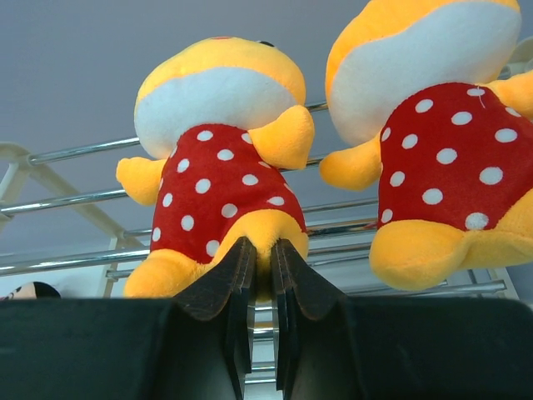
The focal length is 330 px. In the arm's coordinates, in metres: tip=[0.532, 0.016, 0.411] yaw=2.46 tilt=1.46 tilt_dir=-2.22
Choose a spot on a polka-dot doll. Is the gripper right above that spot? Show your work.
Polka-dot doll: at (222, 120)
Where the gripper would land: (258, 240)
Gap right in the image: about -0.018 m
Gap up in the image: about 0.068 m
Image right, in the arm's axes = (cos(yaw), sin(yaw)) = (cos(2.46), sin(2.46)) = (-0.777, 0.630)
Image up, in the arm's axes = (-sin(yaw), cos(yaw)) = (-0.630, -0.777)
Move = gap right * image right + gap up * image up = -0.018 * (-0.777, 0.630) + 0.068 * (-0.630, -0.777) = (-0.029, -0.064) m
Target = tip + move = (0.532, 0.016) + (-0.029, -0.064) = (0.503, -0.048) m
Length of the move = sqrt((-0.029)^2 + (-0.064)^2) = 0.070 m
Lined up (within 0.02 m)? 0.070 >= 0.02, so no
